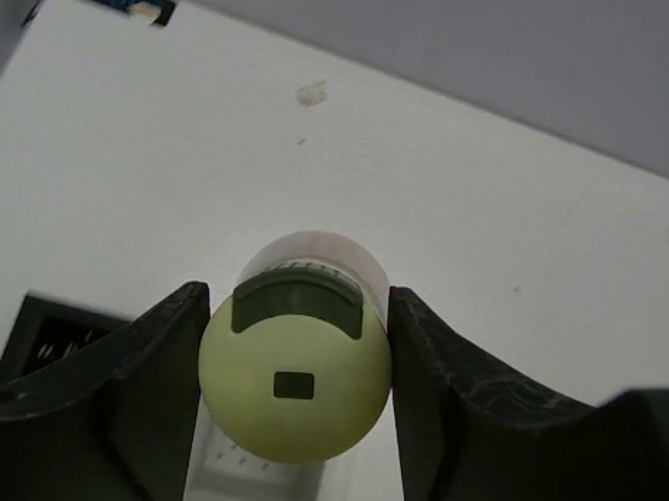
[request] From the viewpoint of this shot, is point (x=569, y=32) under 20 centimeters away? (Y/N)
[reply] N
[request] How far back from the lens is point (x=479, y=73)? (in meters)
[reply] about 0.514 meters
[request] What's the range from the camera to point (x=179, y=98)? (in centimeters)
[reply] about 51.1 centimeters
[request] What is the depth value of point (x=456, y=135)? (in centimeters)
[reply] about 54.7 centimeters
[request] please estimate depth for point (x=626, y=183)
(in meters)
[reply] about 0.565 meters
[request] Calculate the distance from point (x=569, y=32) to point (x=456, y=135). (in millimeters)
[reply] about 141 millimeters
